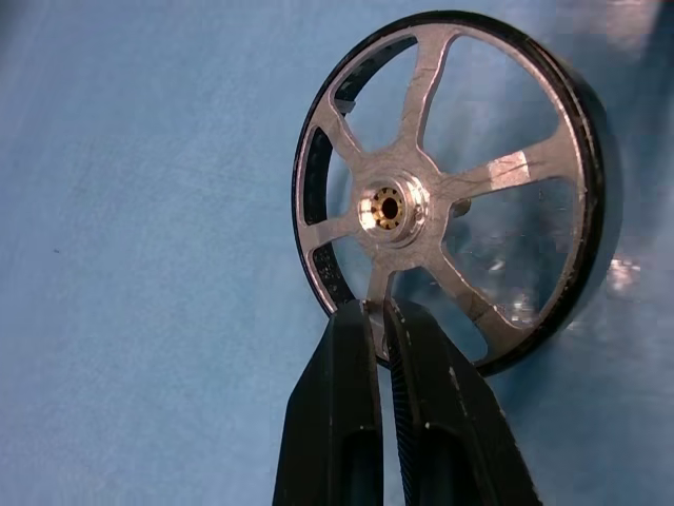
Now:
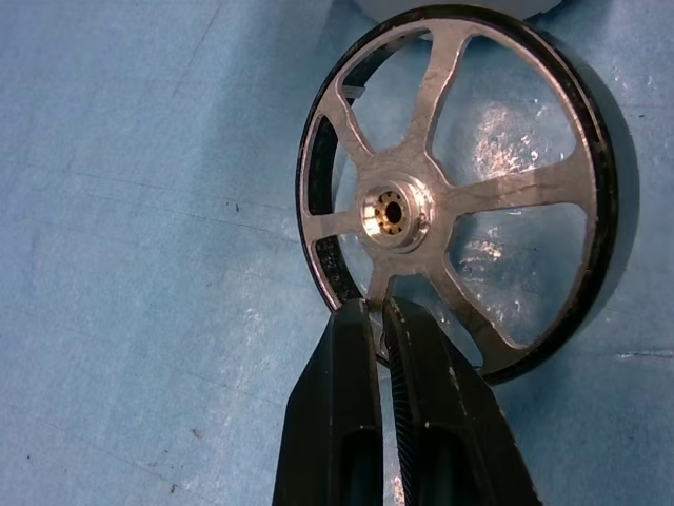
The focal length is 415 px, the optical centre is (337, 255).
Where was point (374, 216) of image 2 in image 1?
moved
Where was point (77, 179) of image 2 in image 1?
hidden
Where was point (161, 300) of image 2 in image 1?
hidden
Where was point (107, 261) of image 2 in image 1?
hidden
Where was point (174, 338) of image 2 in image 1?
hidden
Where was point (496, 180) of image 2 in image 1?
moved
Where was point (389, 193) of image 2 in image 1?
moved
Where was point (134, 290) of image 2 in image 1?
hidden
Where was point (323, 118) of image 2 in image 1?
on the gripper
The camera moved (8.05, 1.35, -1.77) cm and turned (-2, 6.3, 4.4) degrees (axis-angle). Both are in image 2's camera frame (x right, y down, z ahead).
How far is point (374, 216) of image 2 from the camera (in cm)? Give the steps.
Same point in image 1: it moved, so can't triangulate
Depth by eye ≈ 10.3 cm
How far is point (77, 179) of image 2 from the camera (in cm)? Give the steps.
Same point in image 1: hidden, so can't triangulate
Depth by eye ≈ 17.6 cm
